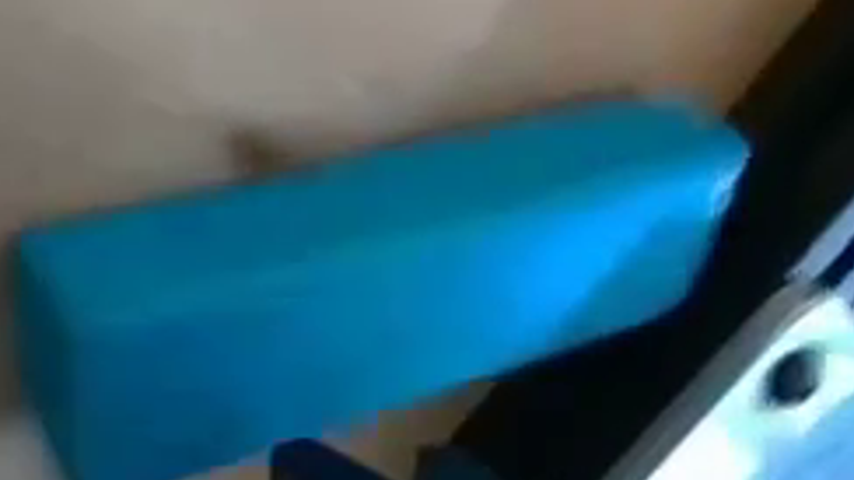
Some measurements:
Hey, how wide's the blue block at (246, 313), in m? Somewhere near 0.025 metres.
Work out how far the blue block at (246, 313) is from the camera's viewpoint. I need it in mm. Depth: 99 millimetres.
